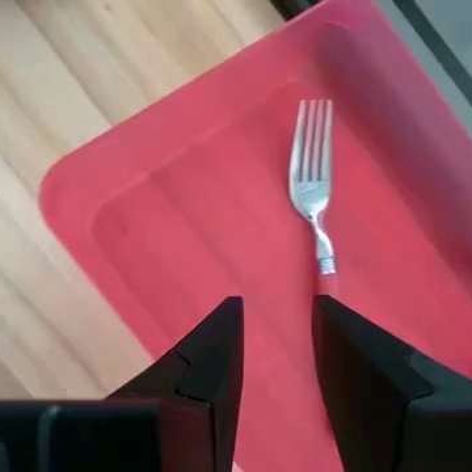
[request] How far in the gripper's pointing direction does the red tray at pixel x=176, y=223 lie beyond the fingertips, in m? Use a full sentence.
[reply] Along where the gripper points, the separation between its tips and the red tray at pixel x=176, y=223 is 0.127 m.
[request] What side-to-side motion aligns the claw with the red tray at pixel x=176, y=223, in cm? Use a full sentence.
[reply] The lateral offset of the red tray at pixel x=176, y=223 from the gripper fingertips is 4.7 cm to the left.
